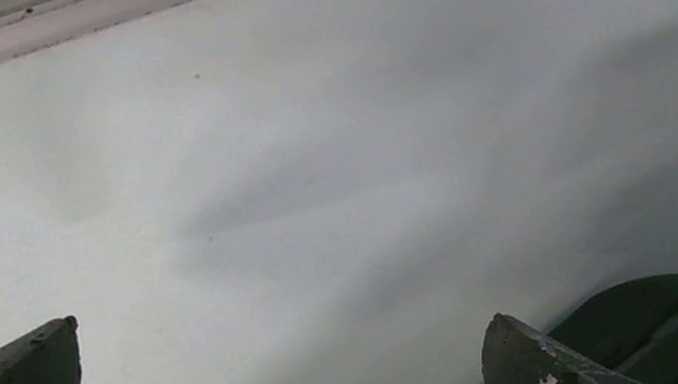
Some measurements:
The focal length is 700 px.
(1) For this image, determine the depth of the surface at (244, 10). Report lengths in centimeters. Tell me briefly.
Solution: Its depth is about 15.8 cm.
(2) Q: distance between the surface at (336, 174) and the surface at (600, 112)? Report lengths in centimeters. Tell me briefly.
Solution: Looks like 6.4 cm.
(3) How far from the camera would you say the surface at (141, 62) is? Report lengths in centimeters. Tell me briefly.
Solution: 15.7 cm.
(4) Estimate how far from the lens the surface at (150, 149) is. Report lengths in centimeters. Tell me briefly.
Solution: Maybe 16.1 cm.
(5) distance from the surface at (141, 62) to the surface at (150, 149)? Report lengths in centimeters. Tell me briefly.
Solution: Around 2.0 cm, point to point.
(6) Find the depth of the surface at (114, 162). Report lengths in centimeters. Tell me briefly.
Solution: About 16.1 cm from the camera.
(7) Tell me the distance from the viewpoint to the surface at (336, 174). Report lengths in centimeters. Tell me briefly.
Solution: 16.7 cm.
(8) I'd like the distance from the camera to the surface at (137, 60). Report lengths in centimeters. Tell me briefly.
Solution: The camera is 15.7 cm from the surface at (137, 60).
